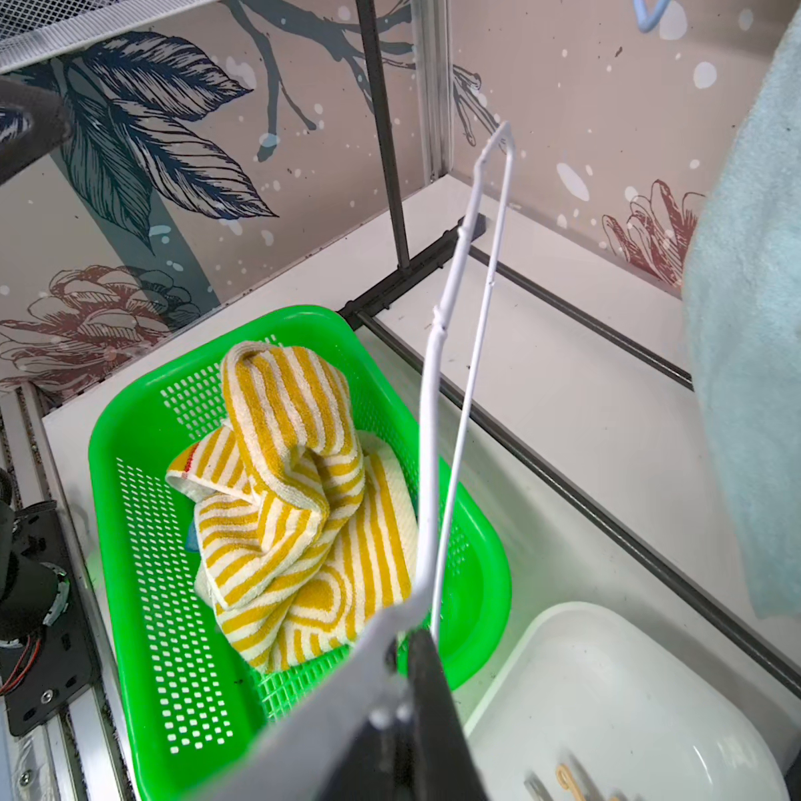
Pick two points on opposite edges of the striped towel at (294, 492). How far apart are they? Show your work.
True span ≈ 17.4 cm
Edge pixels: (201, 553), (378, 439)
Span in pixels = sqrt((378 - 201)^2 + (553 - 439)^2) = 211 px
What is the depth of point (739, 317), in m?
0.331
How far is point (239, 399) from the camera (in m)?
0.309
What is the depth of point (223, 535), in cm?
35.9
